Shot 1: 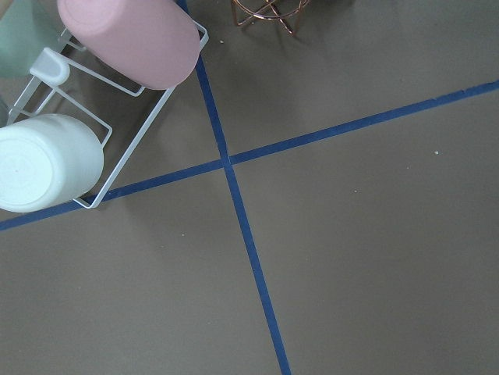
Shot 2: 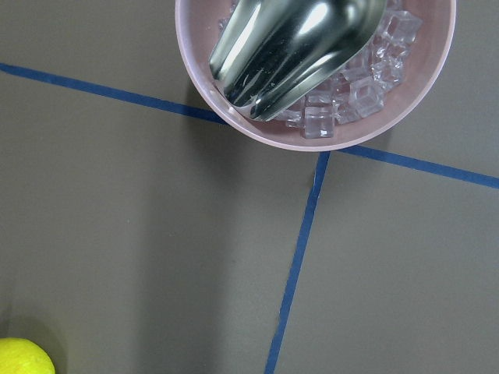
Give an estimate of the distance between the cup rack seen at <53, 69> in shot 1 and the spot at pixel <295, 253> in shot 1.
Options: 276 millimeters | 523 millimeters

276 millimeters

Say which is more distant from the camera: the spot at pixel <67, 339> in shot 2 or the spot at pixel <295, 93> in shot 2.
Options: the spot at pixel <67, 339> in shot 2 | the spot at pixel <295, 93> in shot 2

the spot at pixel <67, 339> in shot 2

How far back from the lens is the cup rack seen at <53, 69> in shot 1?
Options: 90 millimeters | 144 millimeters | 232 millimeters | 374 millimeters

232 millimeters

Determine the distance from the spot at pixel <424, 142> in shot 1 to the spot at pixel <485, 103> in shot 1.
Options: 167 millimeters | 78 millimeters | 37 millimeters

78 millimeters

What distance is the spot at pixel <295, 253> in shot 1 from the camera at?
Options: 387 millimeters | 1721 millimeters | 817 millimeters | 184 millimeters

387 millimeters

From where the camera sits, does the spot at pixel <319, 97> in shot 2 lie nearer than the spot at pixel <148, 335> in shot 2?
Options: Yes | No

Yes

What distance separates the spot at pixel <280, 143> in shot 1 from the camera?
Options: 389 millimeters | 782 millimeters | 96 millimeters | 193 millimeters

389 millimeters

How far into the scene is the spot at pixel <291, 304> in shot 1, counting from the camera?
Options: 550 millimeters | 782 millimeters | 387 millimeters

387 millimeters

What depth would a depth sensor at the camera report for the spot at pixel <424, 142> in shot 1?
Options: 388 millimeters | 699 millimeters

388 millimeters

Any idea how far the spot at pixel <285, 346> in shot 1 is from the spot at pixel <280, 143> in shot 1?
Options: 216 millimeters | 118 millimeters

216 millimeters

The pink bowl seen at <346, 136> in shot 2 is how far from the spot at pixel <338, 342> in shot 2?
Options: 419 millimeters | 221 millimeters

221 millimeters

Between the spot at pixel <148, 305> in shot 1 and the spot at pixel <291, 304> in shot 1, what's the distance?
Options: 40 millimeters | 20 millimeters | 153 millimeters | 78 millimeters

153 millimeters

